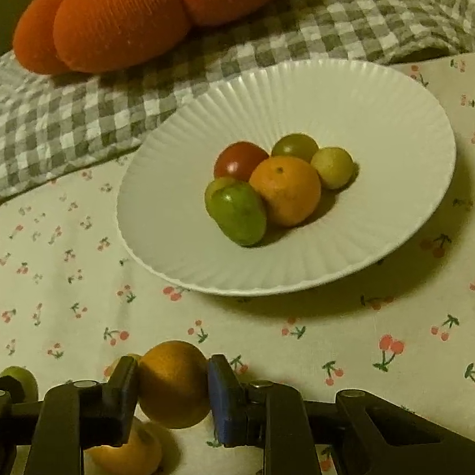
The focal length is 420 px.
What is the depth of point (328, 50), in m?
0.300
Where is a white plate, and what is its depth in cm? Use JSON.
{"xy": [369, 109], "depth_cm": 24.6}
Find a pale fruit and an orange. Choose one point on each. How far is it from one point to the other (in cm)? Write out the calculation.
Pale fruit: at (335, 163), depth ≈ 23.1 cm
Orange: at (287, 183), depth ≈ 22.3 cm
Difference in the image plane ≈ 3.6 cm
Depth difference = 23.1 − 22.3 = 0.8 cm
Straight-line distance = √(difference in the image plane² + depth difference²) = √(3.6² + 0.8²) = 3.7 cm
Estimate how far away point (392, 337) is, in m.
0.178
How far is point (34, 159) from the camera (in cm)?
41.1
